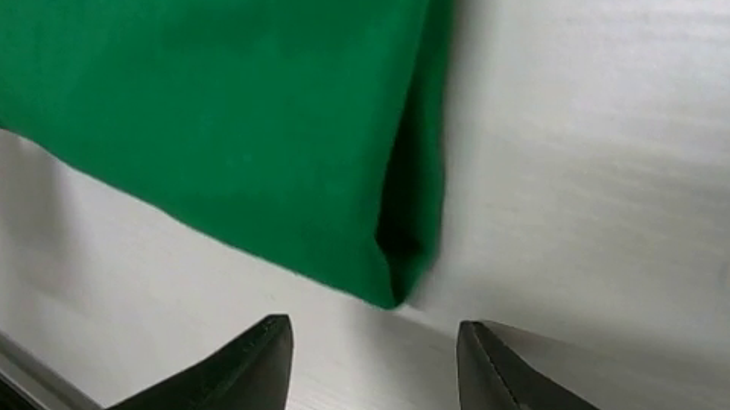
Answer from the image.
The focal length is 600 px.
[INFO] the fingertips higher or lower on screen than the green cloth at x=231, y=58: Lower
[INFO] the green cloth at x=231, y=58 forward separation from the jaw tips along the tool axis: 5.8 cm
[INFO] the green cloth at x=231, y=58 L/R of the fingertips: Left
